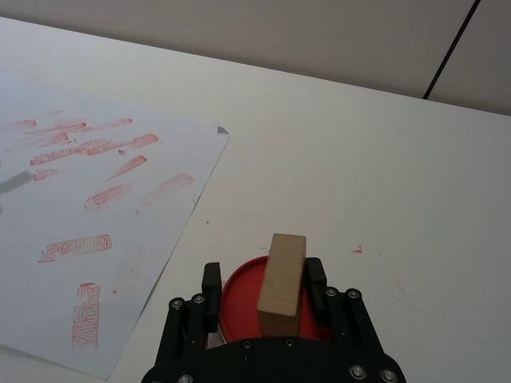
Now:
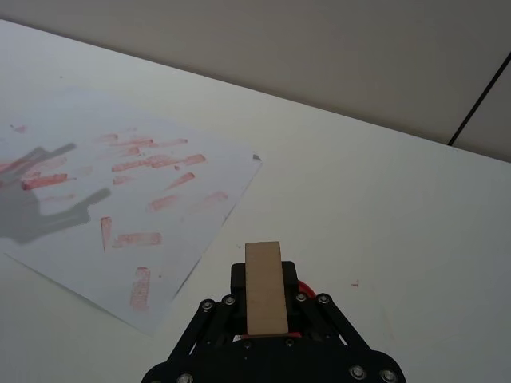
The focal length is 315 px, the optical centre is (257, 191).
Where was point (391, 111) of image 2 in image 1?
[361, 70]
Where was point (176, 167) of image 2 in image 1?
[121, 152]
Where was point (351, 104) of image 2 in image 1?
[317, 67]
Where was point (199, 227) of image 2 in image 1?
[161, 220]
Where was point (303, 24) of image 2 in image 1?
out of view
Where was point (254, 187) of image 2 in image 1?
[224, 164]
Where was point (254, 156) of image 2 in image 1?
[219, 129]
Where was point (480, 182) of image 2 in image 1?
[469, 132]
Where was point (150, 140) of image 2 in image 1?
[82, 124]
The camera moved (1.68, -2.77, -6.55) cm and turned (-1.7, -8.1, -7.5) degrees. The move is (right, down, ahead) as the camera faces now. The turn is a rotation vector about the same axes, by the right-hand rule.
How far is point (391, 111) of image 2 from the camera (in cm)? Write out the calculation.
Same point in image 1: (361, 70)
Lens distortion: small
With the camera's turn undone = (361, 70) rotated by (1.7, 8.1, 7.5) degrees = (432, 70)
Shift in x = 432 - 391 = 41 px
Pixels from centre = 432 - 257 = 175 px
Depth = (focal length · move right - pixels from centre · move ahead) / shift = (315 · 1.68 - 175 · (-6.55)) / 41 = (529.2 - (-1146.25)) / 41 = 1675.45 / 41 = 40.9 cm
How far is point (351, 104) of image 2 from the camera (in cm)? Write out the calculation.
Same point in image 1: (317, 67)
Lens distortion: small
With the camera's turn undone = (317, 67) rotated by (1.7, 8.1, 7.5) degrees = (383, 63)
Shift in y = 63 - 104 = -41 px
Pixels from centre = 63 - 191 = -128 px
Depth = (focal length · move down - pixels from centre · move ahead) / shift = (315 · (-2.77) - (-128) · (-6.55)) / (-41) = (-872.55 - 838.4) / (-41) = -1710.95 / (-41) = 41.7 cm
